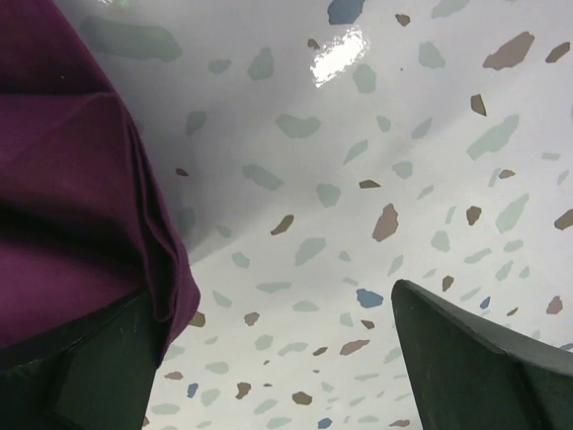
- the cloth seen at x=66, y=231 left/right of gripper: left
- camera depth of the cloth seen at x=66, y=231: 16.0 cm
